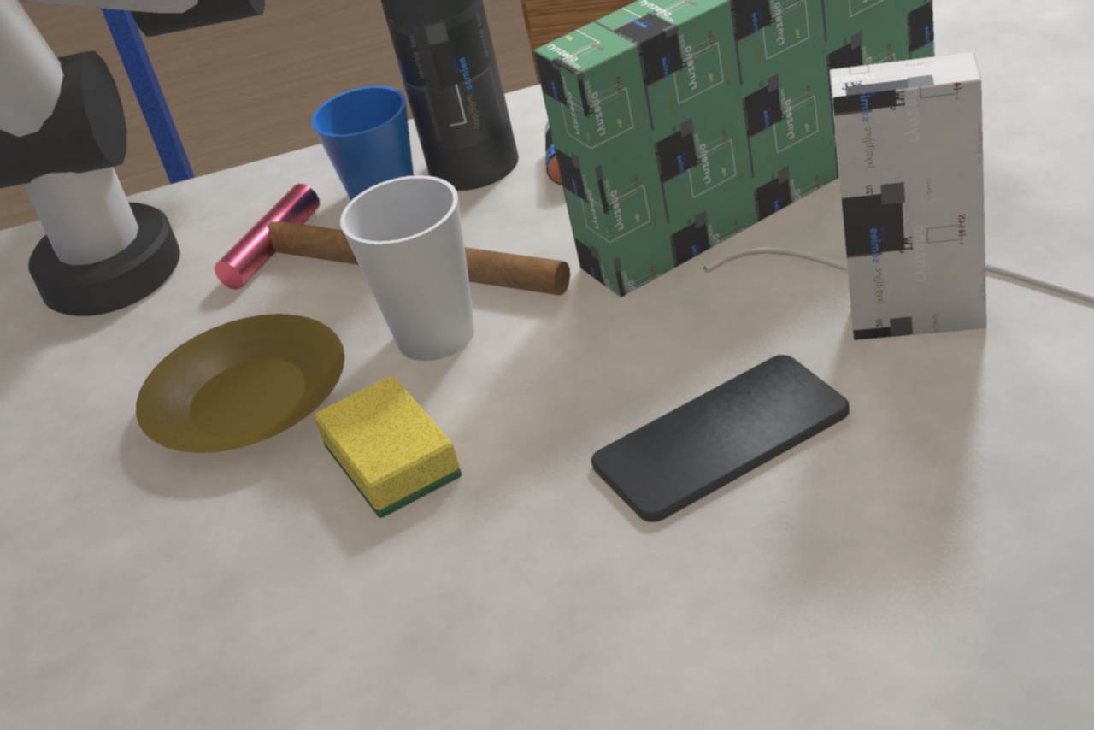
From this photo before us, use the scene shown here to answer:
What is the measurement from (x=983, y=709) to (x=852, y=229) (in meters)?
0.321

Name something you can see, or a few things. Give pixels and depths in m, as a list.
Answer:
- phone [718, 437]: 0.979 m

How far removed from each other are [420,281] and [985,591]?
42.1cm

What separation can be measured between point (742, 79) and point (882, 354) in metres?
0.219

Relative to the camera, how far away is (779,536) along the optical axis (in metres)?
0.915

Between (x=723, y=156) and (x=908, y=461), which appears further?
(x=723, y=156)

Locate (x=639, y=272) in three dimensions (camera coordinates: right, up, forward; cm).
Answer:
(6.6, 6.6, 112.4)

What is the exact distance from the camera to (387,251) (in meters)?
1.040

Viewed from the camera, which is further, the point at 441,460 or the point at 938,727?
the point at 441,460

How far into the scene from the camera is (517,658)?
0.881m

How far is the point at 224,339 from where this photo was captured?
3.782ft

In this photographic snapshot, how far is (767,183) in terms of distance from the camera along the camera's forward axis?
3.781ft

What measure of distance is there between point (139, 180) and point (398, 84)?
0.601 metres

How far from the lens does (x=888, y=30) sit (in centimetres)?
114.9

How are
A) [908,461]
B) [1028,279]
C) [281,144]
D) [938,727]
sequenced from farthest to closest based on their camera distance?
[281,144] > [1028,279] > [908,461] > [938,727]

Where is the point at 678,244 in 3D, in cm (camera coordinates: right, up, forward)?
(9.4, 8.7, 113.2)

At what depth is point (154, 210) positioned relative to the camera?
4.196ft

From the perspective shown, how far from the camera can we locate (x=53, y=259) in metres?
1.249
